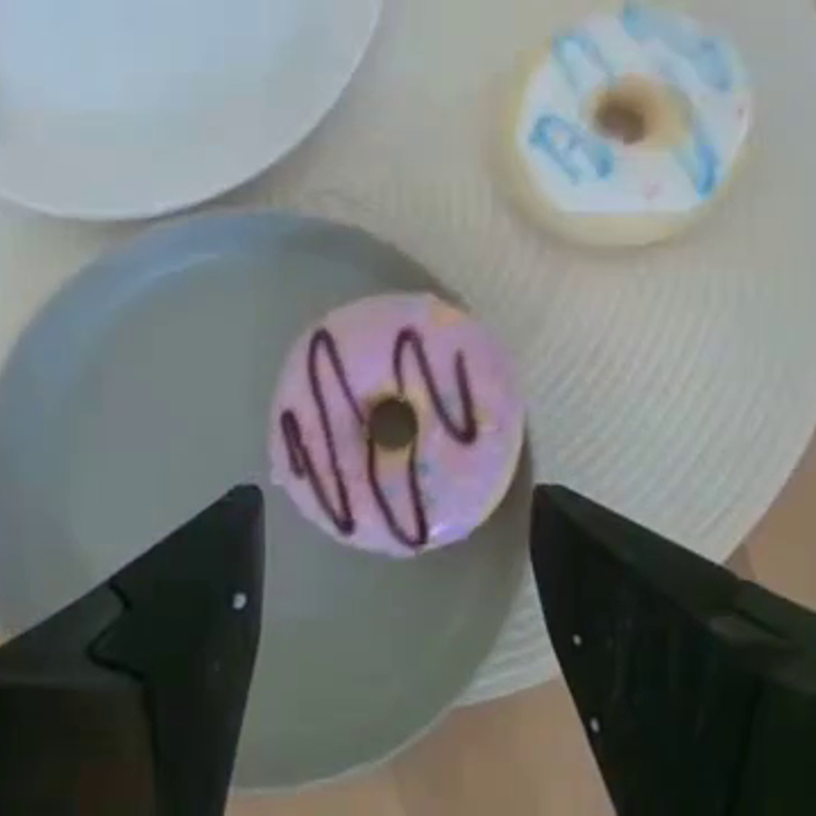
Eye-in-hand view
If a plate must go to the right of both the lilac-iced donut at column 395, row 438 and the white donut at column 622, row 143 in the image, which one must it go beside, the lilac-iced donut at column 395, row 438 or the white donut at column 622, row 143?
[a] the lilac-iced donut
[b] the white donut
b
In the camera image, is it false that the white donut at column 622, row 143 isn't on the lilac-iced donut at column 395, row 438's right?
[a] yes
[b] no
a
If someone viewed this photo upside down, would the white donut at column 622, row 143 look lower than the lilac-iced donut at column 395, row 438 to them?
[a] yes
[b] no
a
